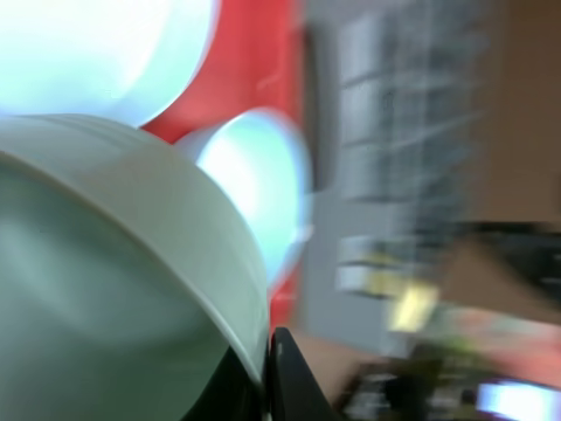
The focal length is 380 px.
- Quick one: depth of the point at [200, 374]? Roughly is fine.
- I'd say 14 centimetres.
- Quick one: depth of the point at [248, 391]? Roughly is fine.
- I'd say 6 centimetres.
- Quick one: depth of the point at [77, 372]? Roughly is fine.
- I'd say 14 centimetres.
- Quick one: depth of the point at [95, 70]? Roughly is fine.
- I'd say 18 centimetres.
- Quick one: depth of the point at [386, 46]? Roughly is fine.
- I'd say 31 centimetres.
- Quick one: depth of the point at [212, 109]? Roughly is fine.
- I'd say 26 centimetres.
